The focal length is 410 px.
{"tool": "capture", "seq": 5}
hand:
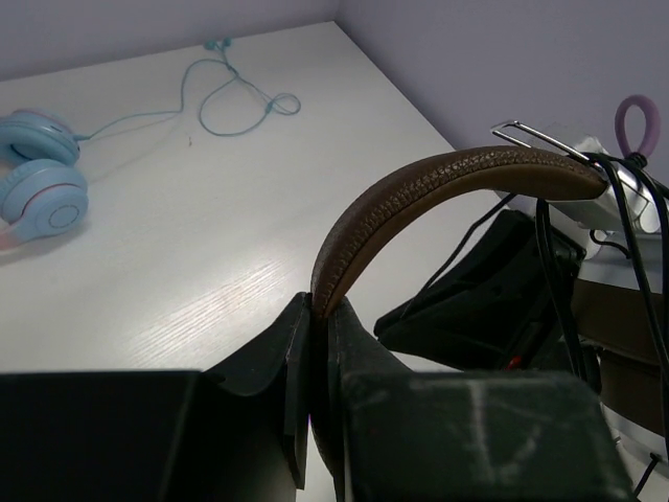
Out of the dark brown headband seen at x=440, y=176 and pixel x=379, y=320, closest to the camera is the dark brown headband seen at x=440, y=176.
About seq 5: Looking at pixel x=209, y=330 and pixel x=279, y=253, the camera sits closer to pixel x=209, y=330.
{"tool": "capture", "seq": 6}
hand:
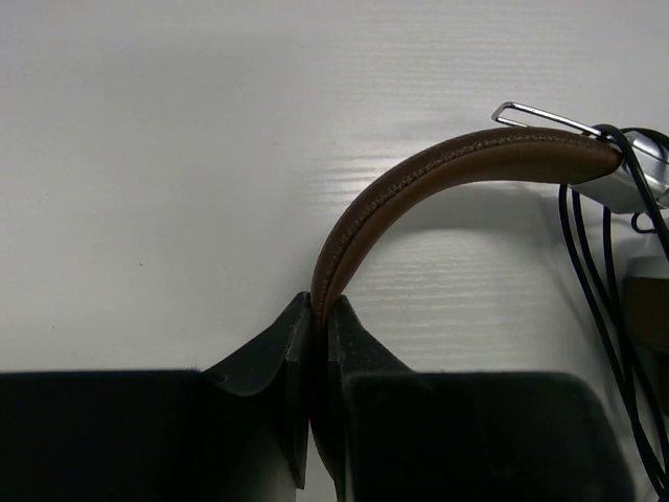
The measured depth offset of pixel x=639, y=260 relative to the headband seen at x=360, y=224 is 0.8 inches.
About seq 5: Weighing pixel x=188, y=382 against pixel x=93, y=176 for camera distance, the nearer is pixel x=188, y=382.
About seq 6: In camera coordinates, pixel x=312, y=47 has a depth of 6.8 inches.
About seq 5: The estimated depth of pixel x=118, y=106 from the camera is 23.4 inches.
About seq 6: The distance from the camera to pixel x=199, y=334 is 6.3 inches.
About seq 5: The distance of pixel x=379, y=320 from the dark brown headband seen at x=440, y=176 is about 7.1 inches.
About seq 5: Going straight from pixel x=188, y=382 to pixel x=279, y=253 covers 20.9 inches.
